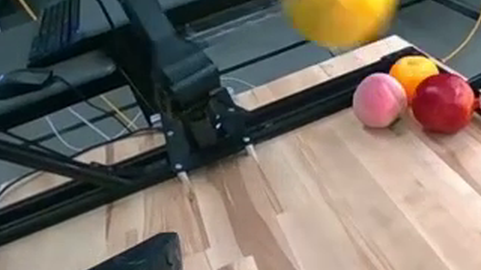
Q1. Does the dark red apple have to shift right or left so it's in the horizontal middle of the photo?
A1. left

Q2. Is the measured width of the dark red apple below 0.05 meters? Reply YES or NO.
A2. NO

